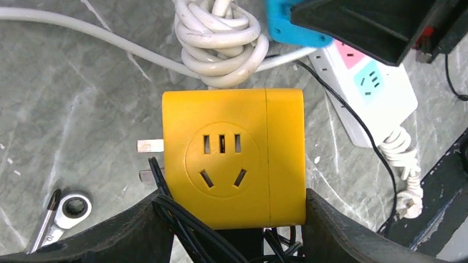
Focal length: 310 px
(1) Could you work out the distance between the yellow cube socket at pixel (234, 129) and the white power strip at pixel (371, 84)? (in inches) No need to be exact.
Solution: 9 in.
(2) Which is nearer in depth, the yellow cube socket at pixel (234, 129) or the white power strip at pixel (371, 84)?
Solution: The yellow cube socket.
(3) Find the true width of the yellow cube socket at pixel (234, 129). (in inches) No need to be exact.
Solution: 2 in.
